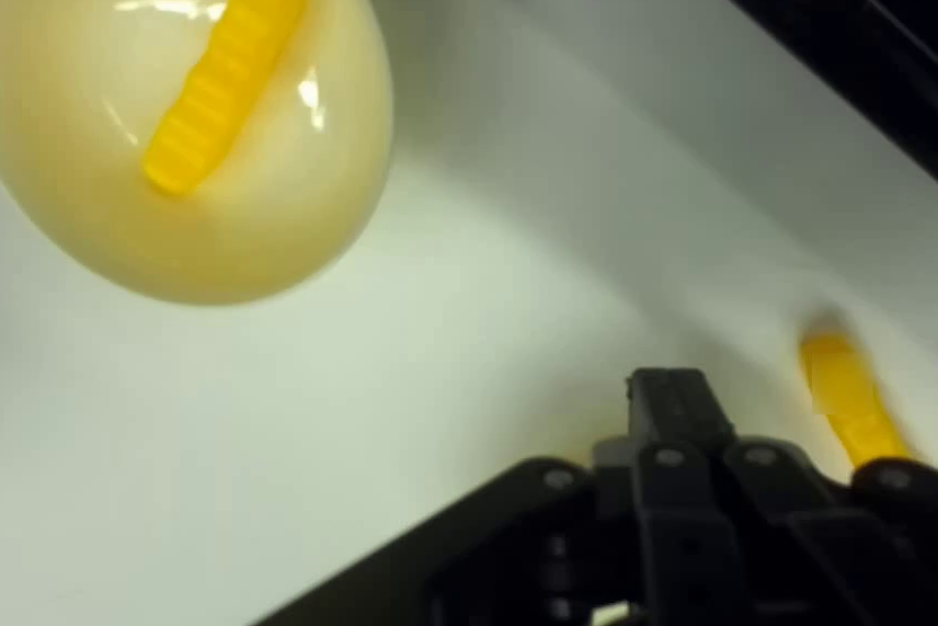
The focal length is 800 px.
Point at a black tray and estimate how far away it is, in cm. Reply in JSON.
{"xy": [930, 121], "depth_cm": 13.6}
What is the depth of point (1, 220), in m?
0.20
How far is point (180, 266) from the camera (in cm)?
16.3
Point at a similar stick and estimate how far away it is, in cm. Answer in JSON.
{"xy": [222, 78], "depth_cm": 16.2}
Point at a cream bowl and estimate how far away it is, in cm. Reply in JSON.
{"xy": [54, 143], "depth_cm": 16.2}
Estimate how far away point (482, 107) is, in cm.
17.4
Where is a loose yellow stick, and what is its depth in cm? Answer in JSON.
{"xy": [847, 395], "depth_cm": 18.0}
